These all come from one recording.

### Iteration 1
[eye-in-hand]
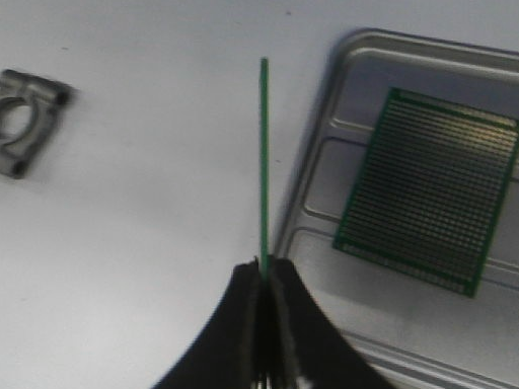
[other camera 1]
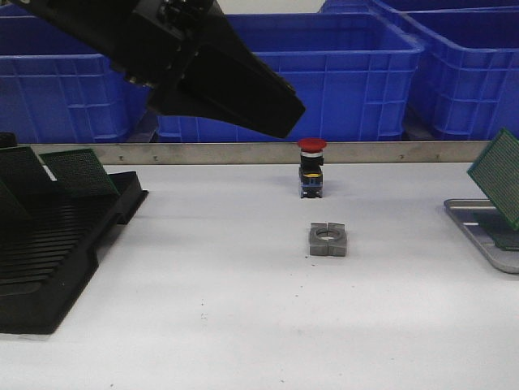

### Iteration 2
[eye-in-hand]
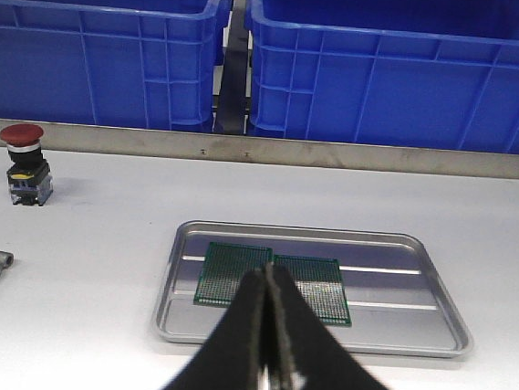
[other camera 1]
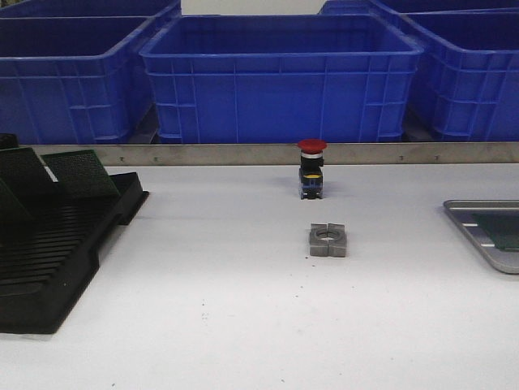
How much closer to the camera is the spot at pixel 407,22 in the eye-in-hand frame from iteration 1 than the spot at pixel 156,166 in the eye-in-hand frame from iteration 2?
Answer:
317 millimeters
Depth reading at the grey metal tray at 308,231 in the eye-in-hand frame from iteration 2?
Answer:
449 millimeters
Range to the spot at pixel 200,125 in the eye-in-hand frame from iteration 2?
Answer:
576 millimeters
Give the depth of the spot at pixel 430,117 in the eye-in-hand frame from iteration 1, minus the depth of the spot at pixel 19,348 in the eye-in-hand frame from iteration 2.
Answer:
-86 millimeters
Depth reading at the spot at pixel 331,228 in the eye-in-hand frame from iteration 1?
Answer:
224 millimeters
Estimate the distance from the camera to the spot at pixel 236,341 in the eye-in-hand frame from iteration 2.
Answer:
80 millimeters
